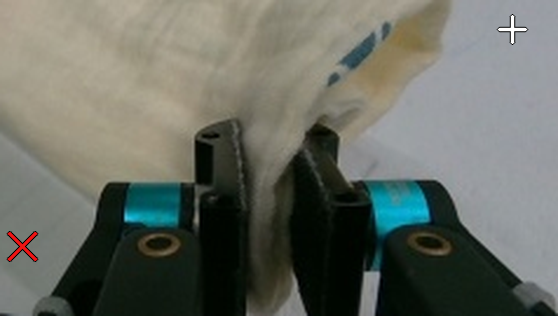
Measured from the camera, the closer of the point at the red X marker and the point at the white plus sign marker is the point at the red X marker.
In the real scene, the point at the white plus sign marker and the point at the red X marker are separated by 241mm, point to point.
